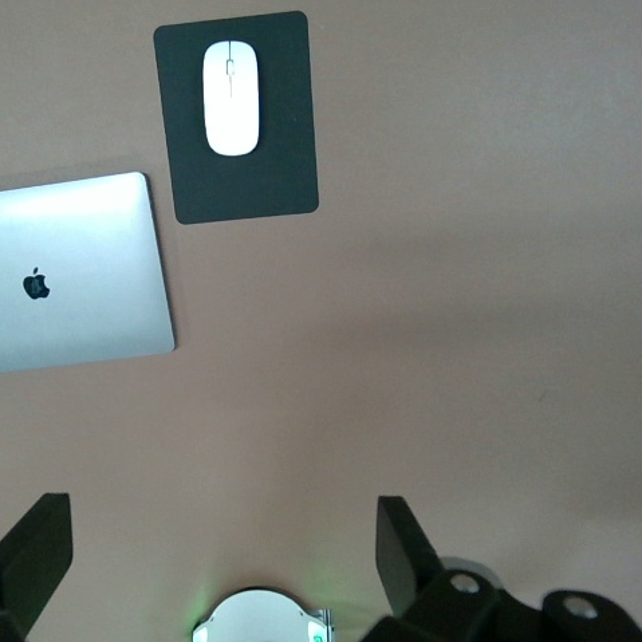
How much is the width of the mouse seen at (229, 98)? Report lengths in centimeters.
~5.7 centimeters
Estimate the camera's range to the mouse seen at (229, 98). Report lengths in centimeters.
~54.8 centimeters
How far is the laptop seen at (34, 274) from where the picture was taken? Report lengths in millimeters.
~608 millimeters
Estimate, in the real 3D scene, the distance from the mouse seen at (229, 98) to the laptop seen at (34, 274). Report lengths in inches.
~11.8 inches
